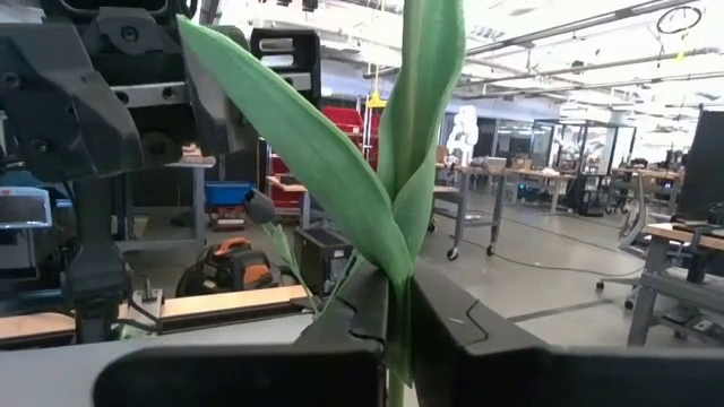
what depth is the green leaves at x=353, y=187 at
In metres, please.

about 0.08 m

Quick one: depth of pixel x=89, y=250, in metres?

about 0.52 m

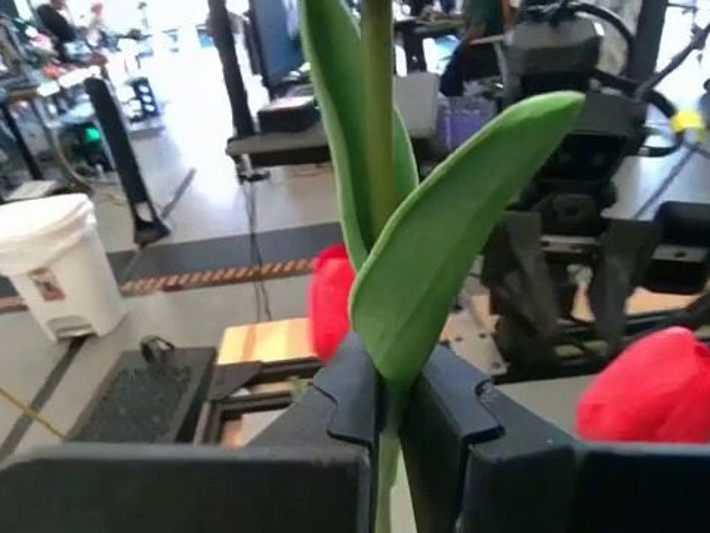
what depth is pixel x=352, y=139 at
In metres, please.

about 0.09 m

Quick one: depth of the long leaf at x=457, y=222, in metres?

about 0.07 m

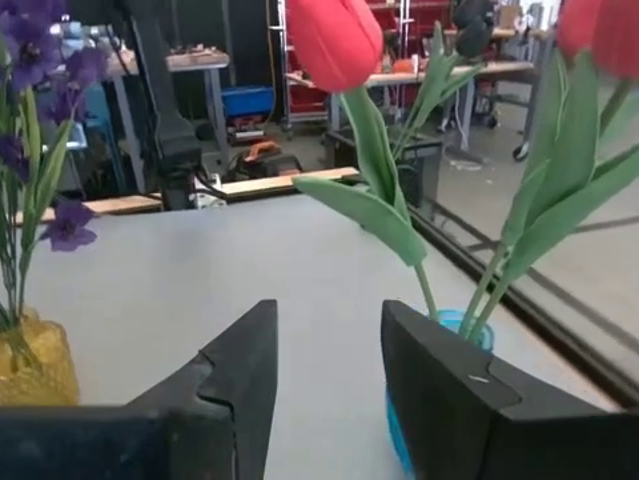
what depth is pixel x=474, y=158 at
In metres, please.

about 3.82 m

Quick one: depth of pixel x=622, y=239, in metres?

about 2.45 m

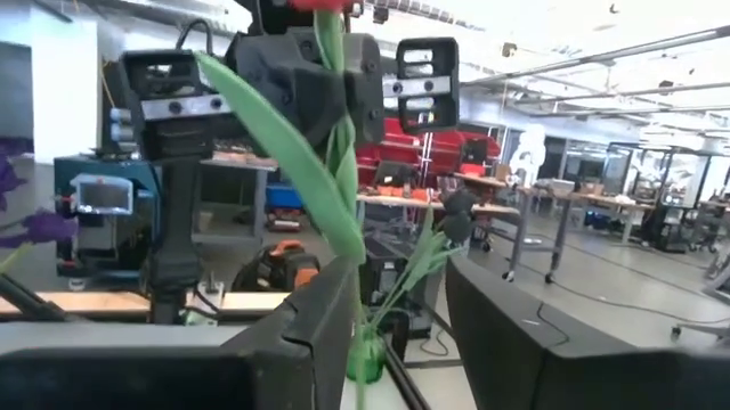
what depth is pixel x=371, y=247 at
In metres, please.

about 2.52 m

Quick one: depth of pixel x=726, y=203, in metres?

about 4.95 m

